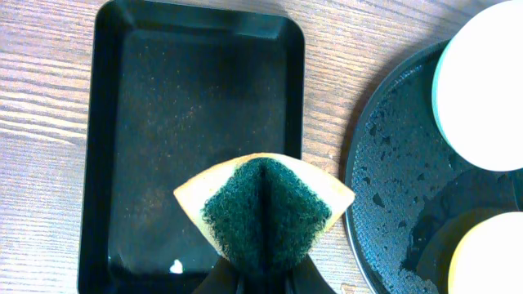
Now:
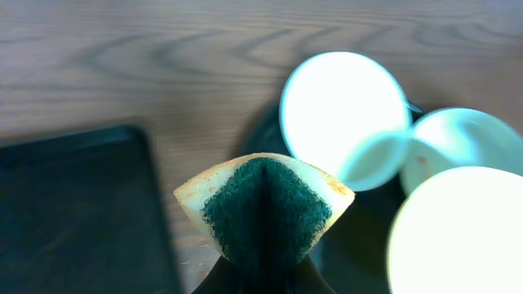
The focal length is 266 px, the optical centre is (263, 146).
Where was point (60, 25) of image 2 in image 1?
out of view
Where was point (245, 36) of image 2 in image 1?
out of view
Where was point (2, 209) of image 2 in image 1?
[148, 68]
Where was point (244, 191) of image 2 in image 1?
on the gripper
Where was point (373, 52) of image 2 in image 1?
out of view
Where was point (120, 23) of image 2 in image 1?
out of view
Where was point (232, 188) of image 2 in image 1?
on the gripper
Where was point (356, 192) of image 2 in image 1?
[476, 168]
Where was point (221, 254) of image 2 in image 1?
on the gripper
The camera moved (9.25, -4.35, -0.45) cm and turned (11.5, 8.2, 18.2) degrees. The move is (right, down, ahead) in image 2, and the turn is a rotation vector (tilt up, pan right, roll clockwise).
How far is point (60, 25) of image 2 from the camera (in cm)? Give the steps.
Same point in image 1: out of view, so can't triangulate
Estimated depth ~ 33.5 cm
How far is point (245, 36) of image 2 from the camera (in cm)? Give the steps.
Same point in image 1: out of view, so can't triangulate
Estimated depth ~ 39.4 cm
